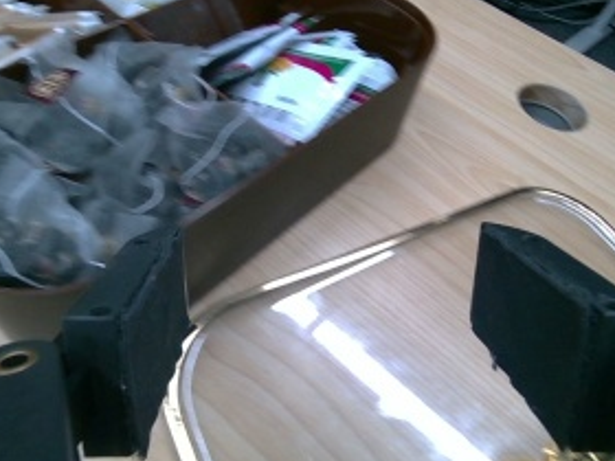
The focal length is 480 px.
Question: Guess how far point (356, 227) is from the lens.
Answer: ~251 mm.

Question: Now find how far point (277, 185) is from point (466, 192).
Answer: ~133 mm.

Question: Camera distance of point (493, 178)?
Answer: ~289 mm.

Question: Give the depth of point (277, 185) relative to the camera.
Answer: ~197 mm.

